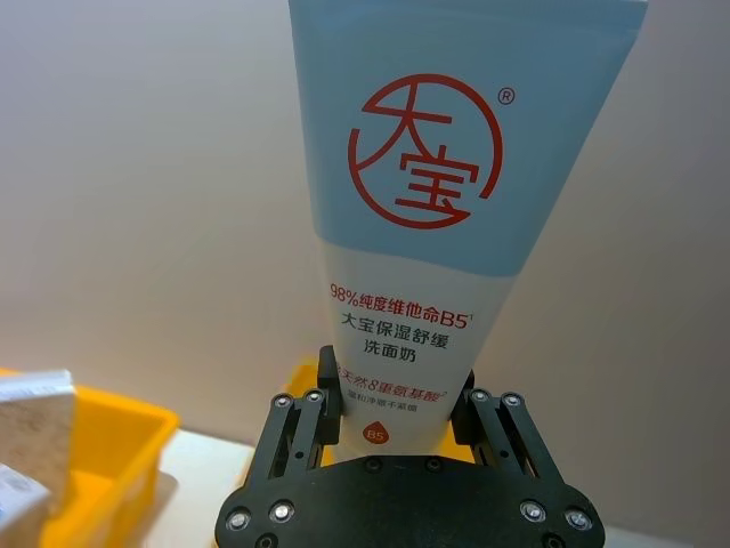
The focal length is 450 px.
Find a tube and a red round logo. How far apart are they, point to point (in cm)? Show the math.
Tube: at (449, 111), depth ≈ 9.7 cm
Red round logo: at (431, 199), depth ≈ 11.0 cm
Difference in the image plane ≈ 1.7 cm
Depth difference = 11.0 - 9.7 = 1.3 cm
Straight-line distance = √(difference in the image plane² + depth difference²) = √(1.7² + 1.3²) = 2.1 cm
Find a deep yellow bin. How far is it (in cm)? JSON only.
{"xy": [122, 433], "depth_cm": 35.7}
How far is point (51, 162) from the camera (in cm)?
40.1
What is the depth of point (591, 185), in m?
0.41
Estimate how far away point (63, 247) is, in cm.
41.9
